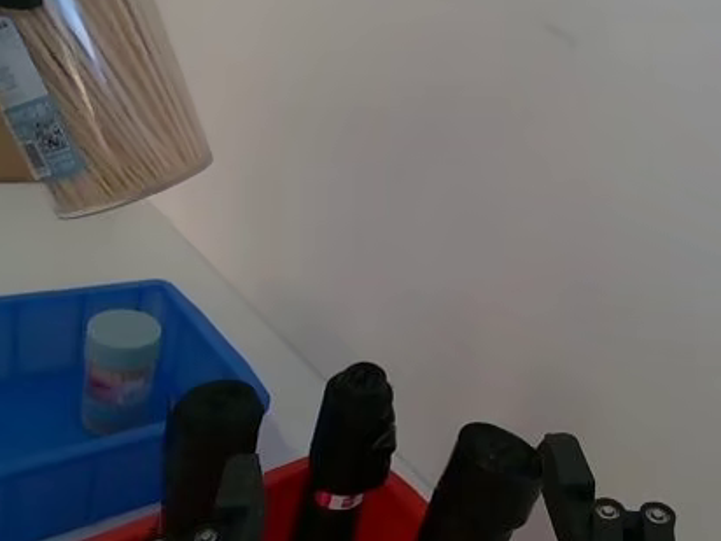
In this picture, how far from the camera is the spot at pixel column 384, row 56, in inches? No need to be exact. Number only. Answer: 21
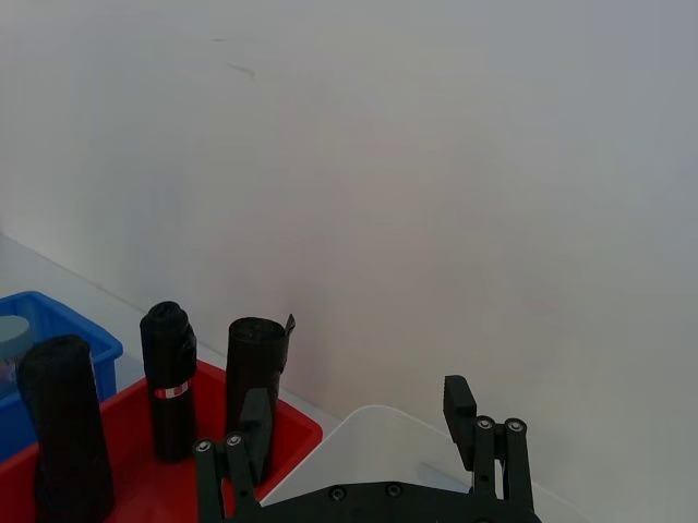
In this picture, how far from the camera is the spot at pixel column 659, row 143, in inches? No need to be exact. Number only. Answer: 11
